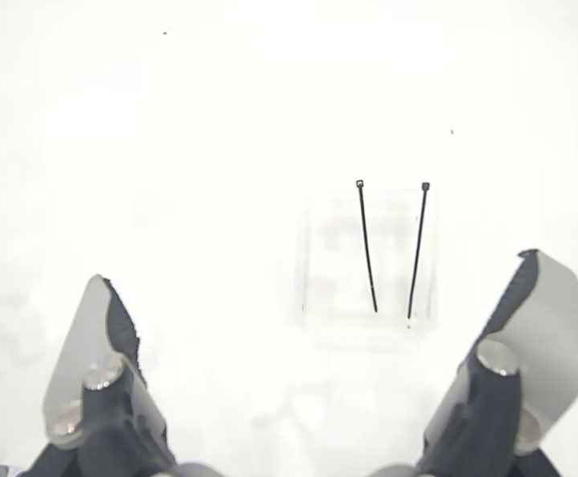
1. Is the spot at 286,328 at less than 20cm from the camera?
no
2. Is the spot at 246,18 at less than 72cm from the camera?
yes
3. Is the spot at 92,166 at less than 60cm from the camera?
yes
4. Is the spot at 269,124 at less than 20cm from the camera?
no
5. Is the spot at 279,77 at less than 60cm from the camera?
yes
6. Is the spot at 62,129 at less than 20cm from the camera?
no
